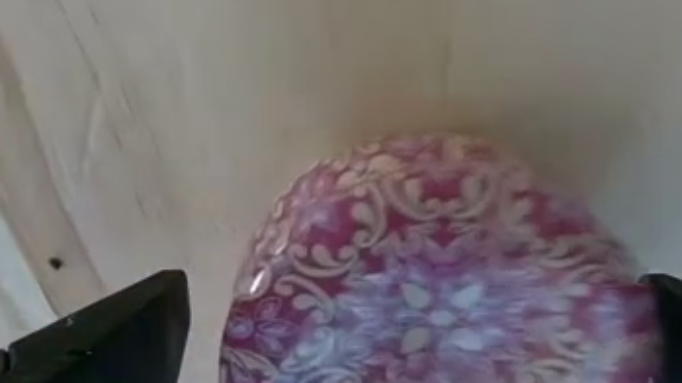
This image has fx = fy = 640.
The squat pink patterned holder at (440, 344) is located 3 cm from the end effector's fingertips.
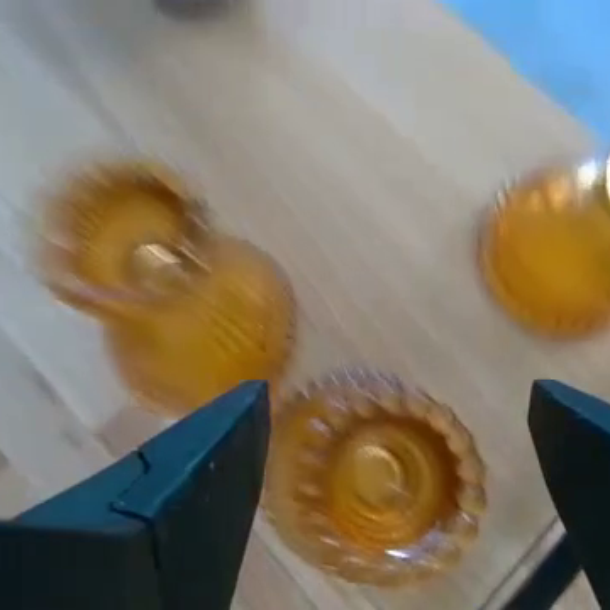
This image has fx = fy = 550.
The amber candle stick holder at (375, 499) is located 8 cm from the end effector's fingertips.
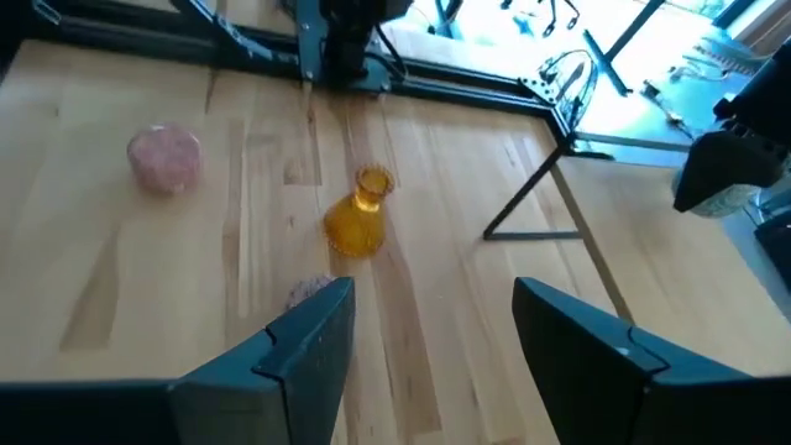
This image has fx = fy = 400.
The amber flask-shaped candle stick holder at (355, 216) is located 31 cm from the end effector's fingertips.
